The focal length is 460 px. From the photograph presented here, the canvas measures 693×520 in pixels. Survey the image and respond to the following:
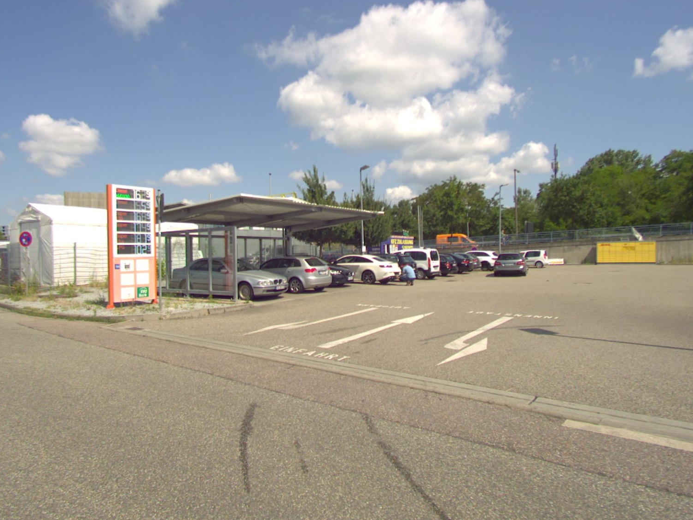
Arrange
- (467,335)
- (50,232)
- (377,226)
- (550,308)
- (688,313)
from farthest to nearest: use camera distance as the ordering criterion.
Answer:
(377,226), (50,232), (550,308), (688,313), (467,335)

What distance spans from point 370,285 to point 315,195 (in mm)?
9496

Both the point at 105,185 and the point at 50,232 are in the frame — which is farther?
the point at 50,232

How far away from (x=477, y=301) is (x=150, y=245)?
1006 centimetres

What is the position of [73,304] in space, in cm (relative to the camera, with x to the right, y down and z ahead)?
(-912, 143, 1466)

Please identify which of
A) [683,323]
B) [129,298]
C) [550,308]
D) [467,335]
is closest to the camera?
[467,335]

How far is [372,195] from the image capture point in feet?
115

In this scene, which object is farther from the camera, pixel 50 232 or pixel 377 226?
pixel 377 226

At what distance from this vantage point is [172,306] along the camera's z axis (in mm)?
13766

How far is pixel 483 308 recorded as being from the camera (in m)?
12.4

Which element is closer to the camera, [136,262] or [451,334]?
[451,334]

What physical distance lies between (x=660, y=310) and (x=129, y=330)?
40.4ft

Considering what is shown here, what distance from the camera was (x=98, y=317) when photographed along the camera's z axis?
459 inches

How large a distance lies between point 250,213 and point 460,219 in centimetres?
4022

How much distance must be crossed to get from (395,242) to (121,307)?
28.7 meters

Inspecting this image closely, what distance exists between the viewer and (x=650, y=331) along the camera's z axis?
8767mm

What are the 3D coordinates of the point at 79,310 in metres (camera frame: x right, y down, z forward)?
(-7.97, 1.47, 13.11)

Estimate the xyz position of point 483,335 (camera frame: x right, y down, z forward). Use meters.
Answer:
(2.49, 1.34, 8.72)

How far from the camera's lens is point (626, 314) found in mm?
10899

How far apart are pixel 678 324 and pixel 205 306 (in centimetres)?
1116

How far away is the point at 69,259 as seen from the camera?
64.8 feet

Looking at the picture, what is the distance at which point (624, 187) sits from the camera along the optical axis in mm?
81129

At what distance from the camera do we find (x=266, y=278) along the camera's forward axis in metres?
15.1
